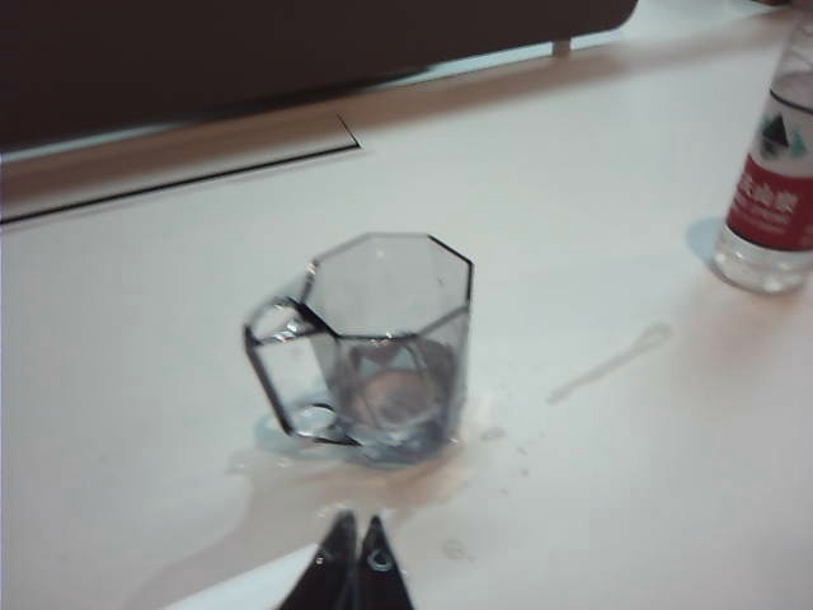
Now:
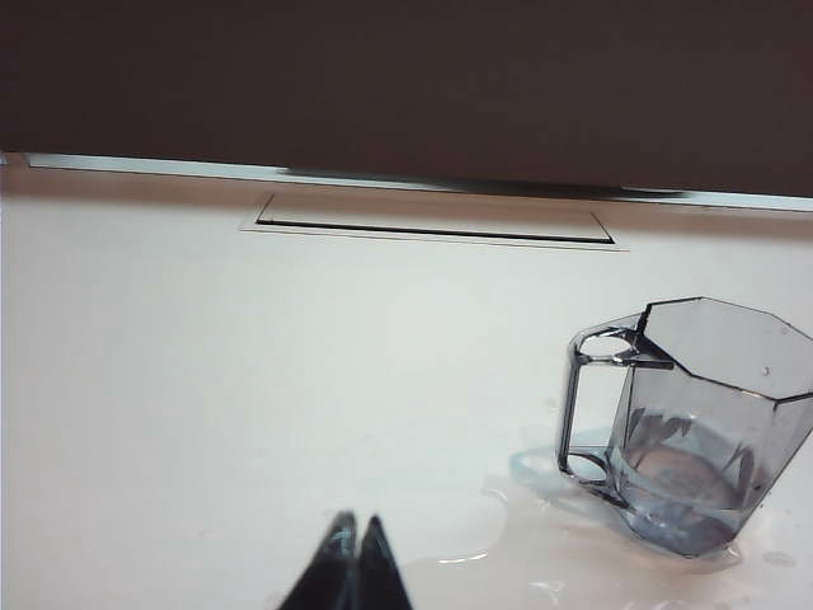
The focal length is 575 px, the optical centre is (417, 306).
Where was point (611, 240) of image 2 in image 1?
[356, 143]
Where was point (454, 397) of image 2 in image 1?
[196, 377]
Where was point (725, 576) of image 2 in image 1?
[448, 468]
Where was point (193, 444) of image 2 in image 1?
out of view
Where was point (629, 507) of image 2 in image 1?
[355, 443]
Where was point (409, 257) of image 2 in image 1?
[142, 224]
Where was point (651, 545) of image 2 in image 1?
[383, 464]
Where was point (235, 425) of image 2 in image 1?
out of view
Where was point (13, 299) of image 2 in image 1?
out of view
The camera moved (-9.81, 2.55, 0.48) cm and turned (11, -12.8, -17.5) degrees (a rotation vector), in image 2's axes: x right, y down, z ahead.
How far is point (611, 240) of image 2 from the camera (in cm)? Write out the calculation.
Same point in image 1: (356, 143)
Lens distortion: small
With the camera's turn undone = (356, 143) rotated by (-11, 12.8, 17.5) degrees = (517, 264)
Shift in x = 517 - 611 = -94 px
Pixels from centre = 517 - 417 = 100 px
Depth = (focal length × move right - pixels from centre × move ahead) / shift = (575 × (-9.81) - 100 × 0.48) / (-94) = (-5640.75 - 48) / (-94) = -5688.75 / (-94) = 60.5 cm
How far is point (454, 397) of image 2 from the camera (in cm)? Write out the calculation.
Same point in image 1: (196, 377)
Lens distortion: small
With the camera's turn undone = (196, 377) rotated by (-11, 12.8, 17.5) degrees = (301, 434)
Shift in x = 301 - 454 = -153 px
Pixels from centre = 301 - 417 = -116 px
Depth = (focal length × move right - pixels from centre × move ahead) / shift = (575 × (-9.81) - (-116) × 0.48) / (-153) = (-5640.75 - (-55.68)) / (-153) = -5585.07 / (-153) = 36.5 cm
